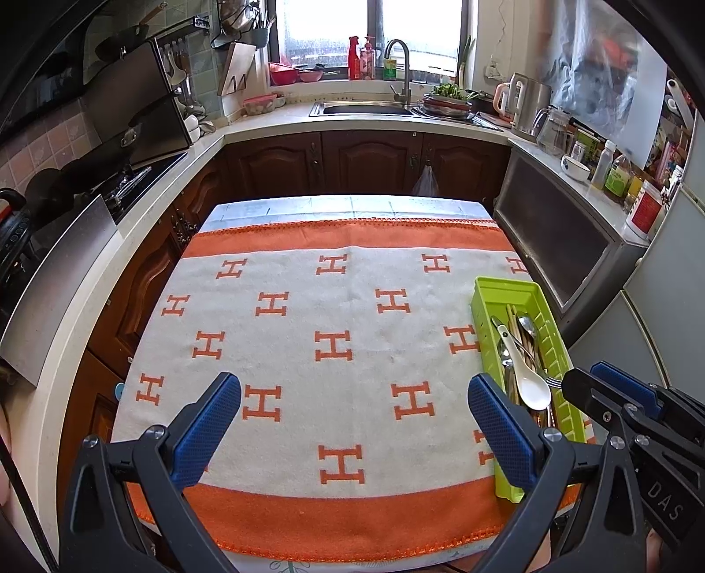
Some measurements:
nearer to lens (the spot at pixel (391, 456) / the spot at pixel (424, 138)) = spot at pixel (391, 456)
farther from lens, the spot at pixel (300, 83) or the spot at pixel (462, 129) = spot at pixel (300, 83)
the spot at pixel (200, 291) camera distance (millimeters) = 398
farther from viewpoint the spot at pixel (567, 175) vs the spot at pixel (330, 457) = spot at pixel (567, 175)
spatial distance the spot at pixel (330, 457) to the spot at pixel (391, 456) (millimeters) = 63
